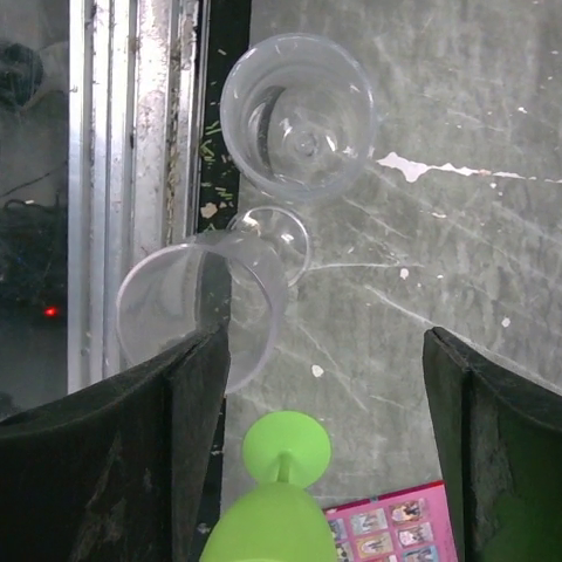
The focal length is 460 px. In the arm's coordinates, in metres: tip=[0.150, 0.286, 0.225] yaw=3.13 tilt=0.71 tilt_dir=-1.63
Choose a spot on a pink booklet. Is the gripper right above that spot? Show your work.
Pink booklet: at (403, 526)
Where the gripper would land: (330, 251)
Error right in the picture ~ 0.062 m
Error up in the picture ~ -0.241 m
Picture right, in the arm's axes = (cos(yaw), sin(yaw)) = (cos(3.13), sin(3.13)) = (-1.000, 0.012)
Picture up, in the arm's axes = (-sin(yaw), cos(yaw)) = (-0.012, -1.000)
Move = error right * picture right + error up * picture up = 0.062 * (-1.000, 0.012) + (-0.241) * (-0.012, -1.000) = (-0.059, 0.242) m
Target = tip + move = (0.150, 0.286) + (-0.059, 0.242) = (0.091, 0.528) m
Distance to move = sqrt((-0.059)**2 + 0.242**2) = 0.249 m
Lined up (within 0.02 m)? 0.249 >= 0.02, so no
